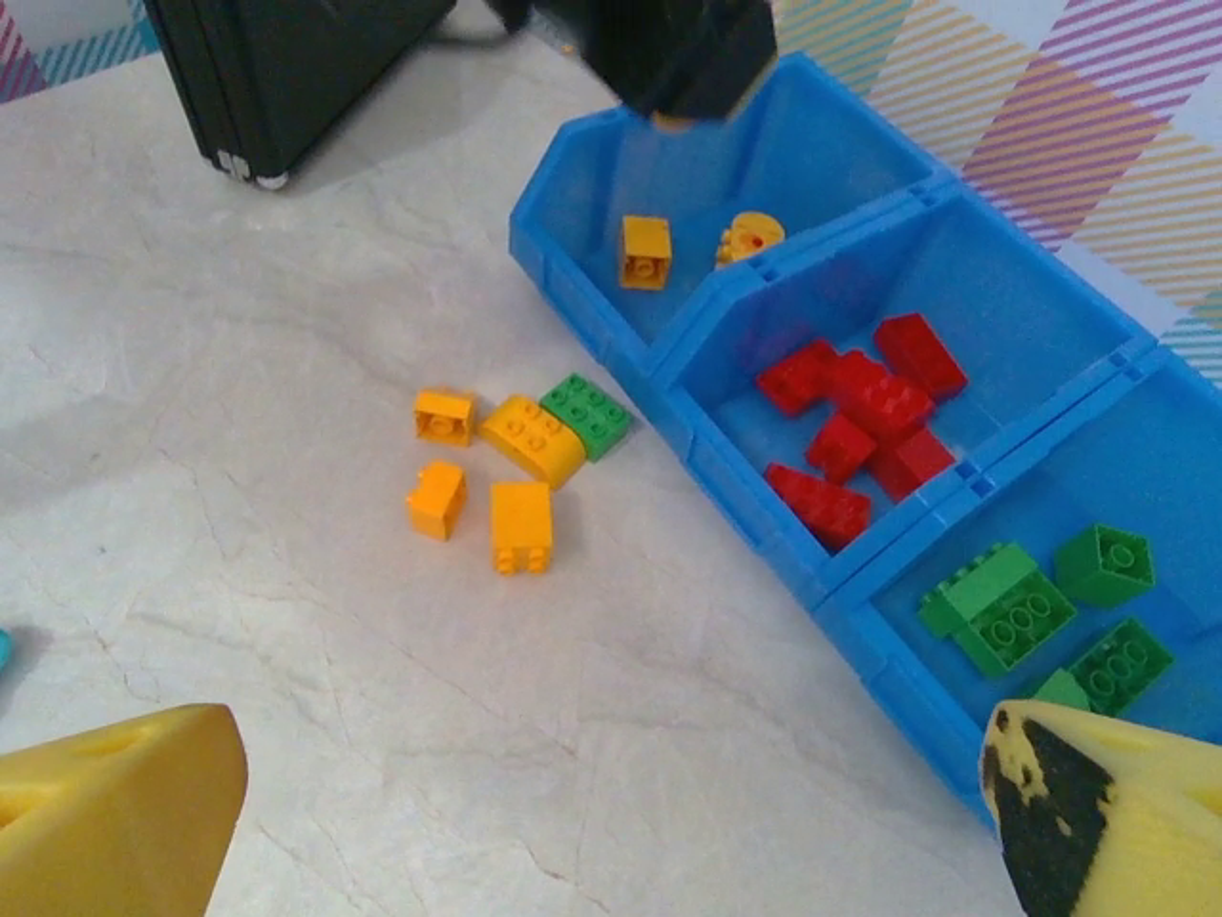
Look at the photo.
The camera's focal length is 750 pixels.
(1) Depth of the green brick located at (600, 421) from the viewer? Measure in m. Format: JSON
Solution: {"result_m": 0.454}
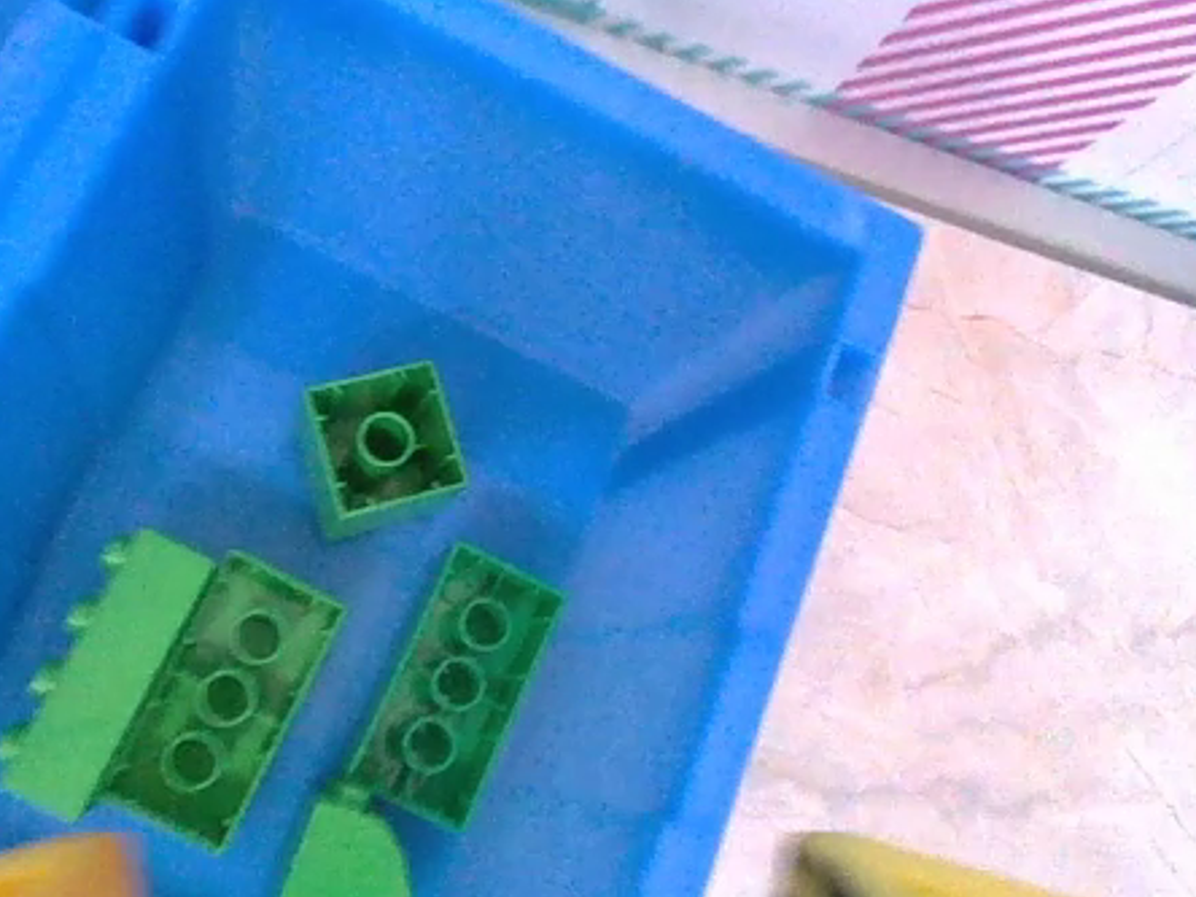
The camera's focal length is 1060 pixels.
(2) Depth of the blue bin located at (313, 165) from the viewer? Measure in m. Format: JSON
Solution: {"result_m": 0.249}
